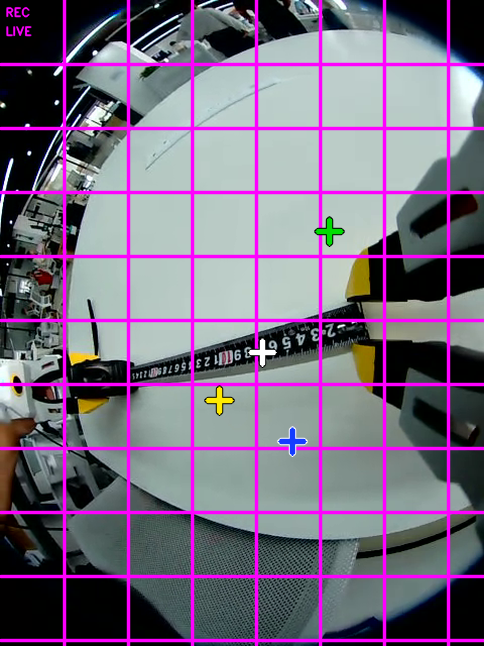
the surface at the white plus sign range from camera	148 millimeters.
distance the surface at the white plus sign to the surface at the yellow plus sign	66 millimeters.
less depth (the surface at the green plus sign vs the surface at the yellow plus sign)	The surface at the green plus sign.
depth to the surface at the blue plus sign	141 millimeters.
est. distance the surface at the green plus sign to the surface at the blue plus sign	161 millimeters.
